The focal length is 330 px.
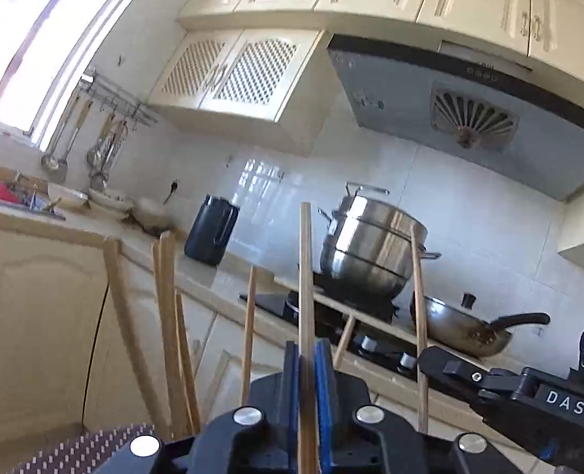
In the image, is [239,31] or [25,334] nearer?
[25,334]

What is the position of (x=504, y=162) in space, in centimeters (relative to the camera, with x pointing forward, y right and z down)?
(100.0, 76.0, -28.7)

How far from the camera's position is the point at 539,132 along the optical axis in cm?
71.8

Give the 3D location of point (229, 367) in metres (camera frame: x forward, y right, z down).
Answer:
(0.697, -0.144, 0.293)

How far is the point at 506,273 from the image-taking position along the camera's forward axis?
101.2 centimetres

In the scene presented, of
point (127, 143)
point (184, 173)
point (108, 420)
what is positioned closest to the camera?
point (108, 420)

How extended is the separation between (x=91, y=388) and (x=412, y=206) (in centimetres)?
132.5

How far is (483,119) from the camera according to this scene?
0.860 meters

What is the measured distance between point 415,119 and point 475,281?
2.024 ft

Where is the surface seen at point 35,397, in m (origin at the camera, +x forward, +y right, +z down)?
(0.684, -0.784, 0.459)

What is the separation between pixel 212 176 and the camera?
1.567 m

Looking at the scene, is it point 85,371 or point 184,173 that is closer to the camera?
point 85,371

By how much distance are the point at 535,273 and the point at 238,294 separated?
103.9 cm

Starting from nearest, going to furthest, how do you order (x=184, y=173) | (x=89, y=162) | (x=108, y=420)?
(x=108, y=420) → (x=89, y=162) → (x=184, y=173)

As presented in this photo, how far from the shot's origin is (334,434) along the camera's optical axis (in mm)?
67

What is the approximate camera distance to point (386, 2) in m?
0.900

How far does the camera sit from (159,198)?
165.7 centimetres

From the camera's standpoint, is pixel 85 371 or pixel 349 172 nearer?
pixel 85 371

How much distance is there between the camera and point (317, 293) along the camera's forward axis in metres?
0.800

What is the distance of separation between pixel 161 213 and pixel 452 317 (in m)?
1.256

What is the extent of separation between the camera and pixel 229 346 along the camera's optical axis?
704mm

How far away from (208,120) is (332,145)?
0.543 meters

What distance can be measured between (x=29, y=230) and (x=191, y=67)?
3.458ft
